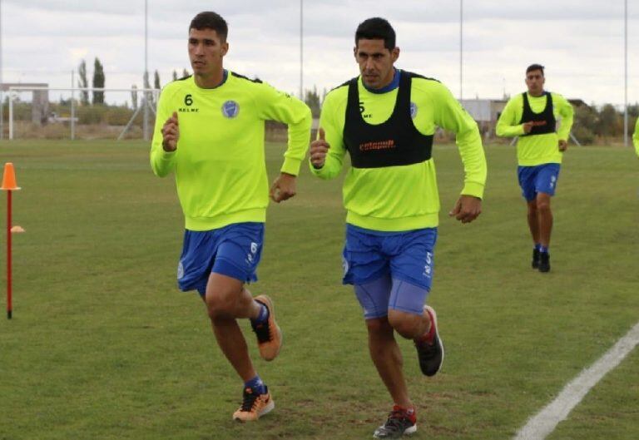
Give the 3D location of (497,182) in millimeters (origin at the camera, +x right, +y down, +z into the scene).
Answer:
(4237, -889, 33469)

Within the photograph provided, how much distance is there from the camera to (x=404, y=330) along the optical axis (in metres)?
7.24

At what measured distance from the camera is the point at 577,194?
29203 mm

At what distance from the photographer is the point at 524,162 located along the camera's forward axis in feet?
50.4

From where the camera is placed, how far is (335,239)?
60.0 ft

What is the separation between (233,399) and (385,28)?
92.8 inches

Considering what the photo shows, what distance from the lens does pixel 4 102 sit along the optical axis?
262 feet

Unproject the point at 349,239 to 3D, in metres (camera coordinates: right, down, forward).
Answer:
(0.16, 0.11, 7.50)

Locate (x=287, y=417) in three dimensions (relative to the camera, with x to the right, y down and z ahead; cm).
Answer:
(-18, 108, 770)

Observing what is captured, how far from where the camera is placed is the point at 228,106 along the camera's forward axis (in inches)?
306

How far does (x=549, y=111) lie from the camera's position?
1559cm

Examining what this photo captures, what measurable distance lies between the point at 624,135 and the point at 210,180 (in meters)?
67.2

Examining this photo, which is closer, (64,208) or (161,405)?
(161,405)

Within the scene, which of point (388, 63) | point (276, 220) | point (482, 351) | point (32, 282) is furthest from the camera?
point (276, 220)

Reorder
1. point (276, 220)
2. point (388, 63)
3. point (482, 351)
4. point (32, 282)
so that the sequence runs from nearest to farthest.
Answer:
point (388, 63)
point (482, 351)
point (32, 282)
point (276, 220)

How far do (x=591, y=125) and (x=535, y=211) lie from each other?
60577 millimetres

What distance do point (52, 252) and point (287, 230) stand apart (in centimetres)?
407

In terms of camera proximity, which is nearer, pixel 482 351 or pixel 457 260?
pixel 482 351

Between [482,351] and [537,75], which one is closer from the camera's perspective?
[482,351]

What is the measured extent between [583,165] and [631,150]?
17.9 meters

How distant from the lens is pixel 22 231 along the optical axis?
18969mm

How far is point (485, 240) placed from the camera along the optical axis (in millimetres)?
18062

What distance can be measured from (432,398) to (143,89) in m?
69.7
